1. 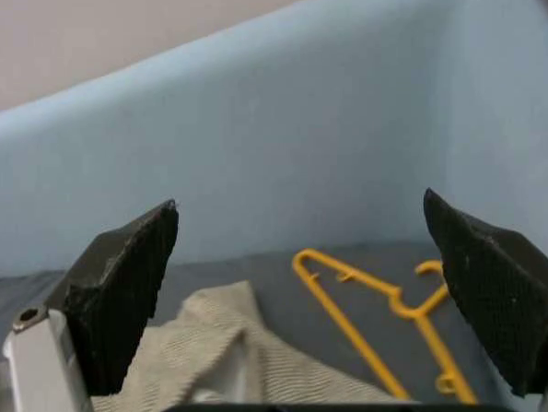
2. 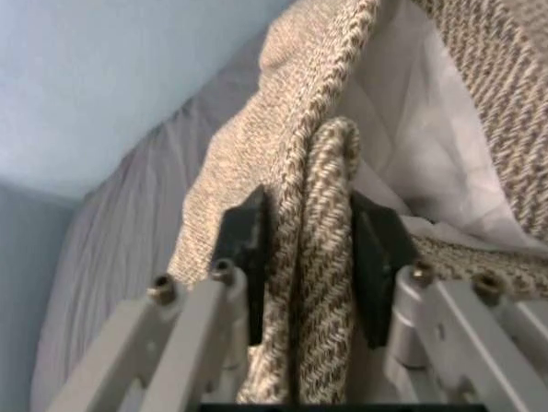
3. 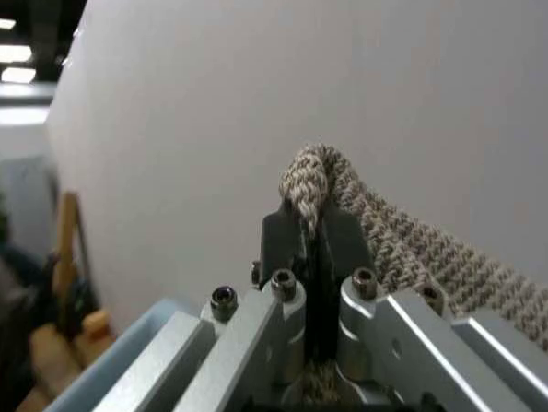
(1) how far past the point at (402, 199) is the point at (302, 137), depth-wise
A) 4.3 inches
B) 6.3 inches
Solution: B
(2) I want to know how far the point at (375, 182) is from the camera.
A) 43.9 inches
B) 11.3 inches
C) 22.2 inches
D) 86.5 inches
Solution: C
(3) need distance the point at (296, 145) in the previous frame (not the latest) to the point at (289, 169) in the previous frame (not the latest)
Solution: 0.3 inches
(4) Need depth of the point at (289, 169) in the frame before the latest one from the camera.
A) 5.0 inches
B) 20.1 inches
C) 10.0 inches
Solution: A
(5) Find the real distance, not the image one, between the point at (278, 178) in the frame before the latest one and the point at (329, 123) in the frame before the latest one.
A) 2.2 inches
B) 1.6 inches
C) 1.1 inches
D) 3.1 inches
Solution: C
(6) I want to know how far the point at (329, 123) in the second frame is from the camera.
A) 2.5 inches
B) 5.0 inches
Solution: B
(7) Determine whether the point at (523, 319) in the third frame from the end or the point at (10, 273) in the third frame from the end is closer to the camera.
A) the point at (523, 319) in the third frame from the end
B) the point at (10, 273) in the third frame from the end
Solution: A
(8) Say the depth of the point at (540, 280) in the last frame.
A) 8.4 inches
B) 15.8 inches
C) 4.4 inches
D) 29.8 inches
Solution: B
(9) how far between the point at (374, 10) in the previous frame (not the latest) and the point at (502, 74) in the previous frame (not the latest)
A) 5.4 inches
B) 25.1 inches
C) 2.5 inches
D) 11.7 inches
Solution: C
